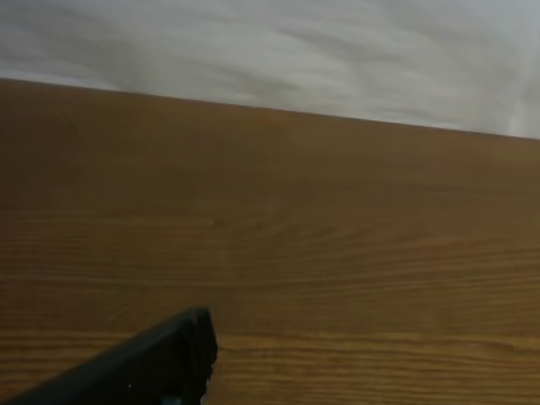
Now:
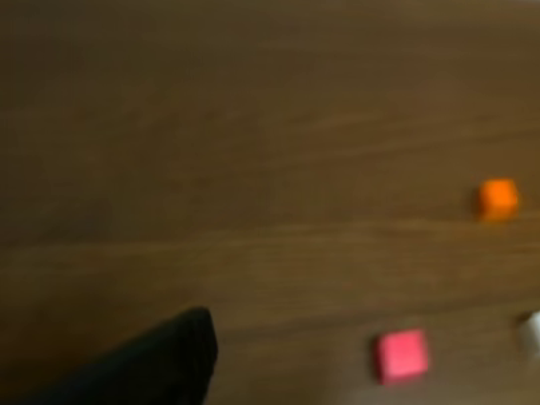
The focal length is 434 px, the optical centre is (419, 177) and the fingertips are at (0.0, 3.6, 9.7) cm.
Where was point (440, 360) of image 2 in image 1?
out of view
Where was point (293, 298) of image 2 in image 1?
out of view
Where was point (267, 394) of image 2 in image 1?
out of view
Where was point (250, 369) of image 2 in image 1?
out of view
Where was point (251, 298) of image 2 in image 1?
out of view
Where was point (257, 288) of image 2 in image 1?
[368, 394]
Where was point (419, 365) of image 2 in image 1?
out of view
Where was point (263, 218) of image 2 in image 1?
[373, 324]
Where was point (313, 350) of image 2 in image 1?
out of view
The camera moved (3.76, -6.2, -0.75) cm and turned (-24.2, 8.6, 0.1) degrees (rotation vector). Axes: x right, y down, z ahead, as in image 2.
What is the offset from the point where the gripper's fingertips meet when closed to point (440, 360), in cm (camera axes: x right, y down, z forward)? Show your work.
In image 1: out of view, so can't triangulate
Depth by eye ≈ 30.6 cm
Right of the camera = (x − centre x) × depth ÷ focal length = (440 − 419) × 30.6 ÷ 434 = 1.5 cm
Down from the camera = (y − centre y) × depth ÷ focal length = (360 − 177) × 30.6 ÷ 434 = 12.9 cm
Offset = (right, down, depth) − fingertips = (1.5, 12.9, 30.6) − (0.0, 3.6, 9.7) = (1.5, 9.3, 20.9) cm
Between the fingers? no
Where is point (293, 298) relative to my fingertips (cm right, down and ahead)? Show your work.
In image 1: out of view, so can't triangulate
Depth by eye ≈ 30.4 cm
Right of the camera = (x − centre x) × depth ÷ focal length = (293 − 419) × 30.4 ÷ 434 = -8.8 cm
Down from the camera = (y − centre y) × depth ÷ focal length = (298 − 177) × 30.4 ÷ 434 = 8.5 cm
Offset = (right, down, depth) − fingertips = (-8.8, 8.5, 30.4) − (0.0, 3.6, 9.7) = (-8.8, 4.9, 20.7) cm
Between the fingers? no
